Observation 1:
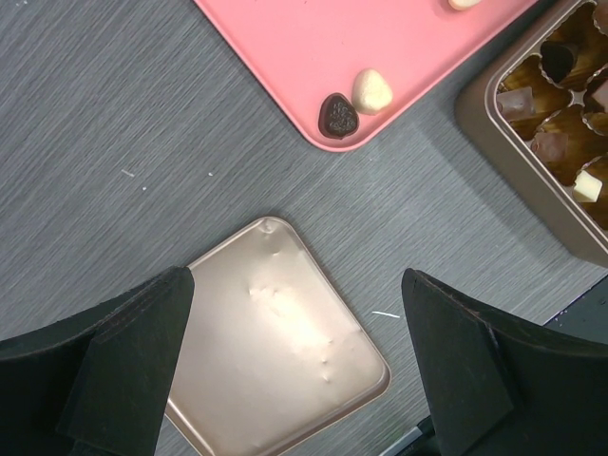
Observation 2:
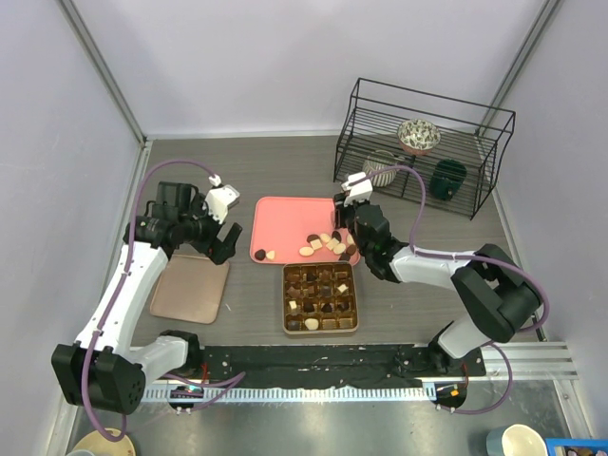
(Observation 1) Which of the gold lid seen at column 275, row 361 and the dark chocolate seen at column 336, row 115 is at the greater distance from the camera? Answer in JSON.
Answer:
{"estimate": "gold lid"}
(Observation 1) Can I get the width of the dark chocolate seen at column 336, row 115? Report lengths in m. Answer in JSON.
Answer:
{"estimate_m": 0.028}
